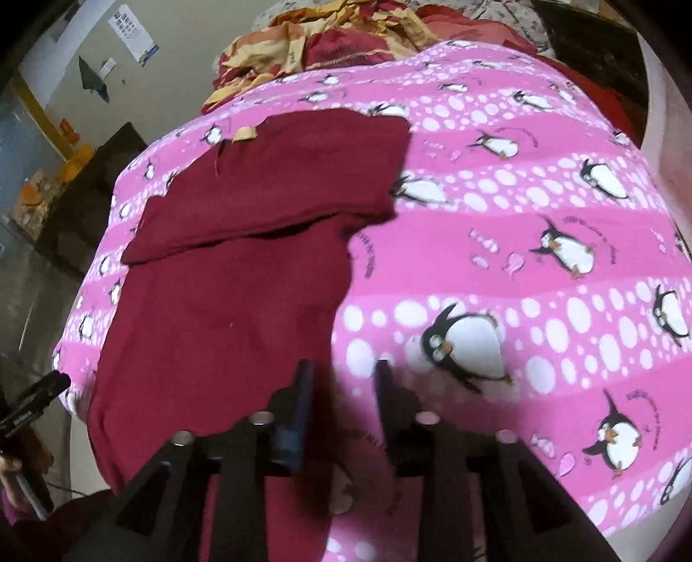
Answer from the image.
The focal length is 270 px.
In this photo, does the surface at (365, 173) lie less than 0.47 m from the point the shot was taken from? Yes.
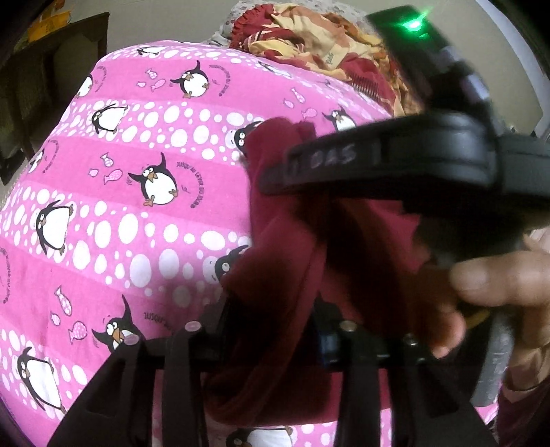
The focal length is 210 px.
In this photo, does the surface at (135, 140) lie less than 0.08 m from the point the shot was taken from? No.
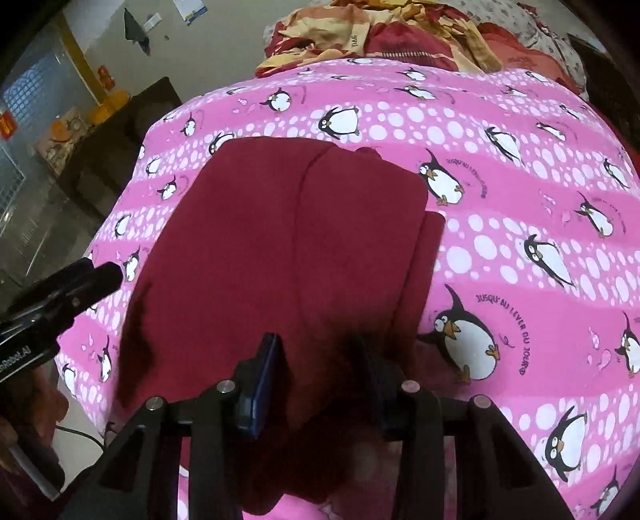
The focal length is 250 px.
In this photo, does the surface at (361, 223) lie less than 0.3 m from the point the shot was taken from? Yes.
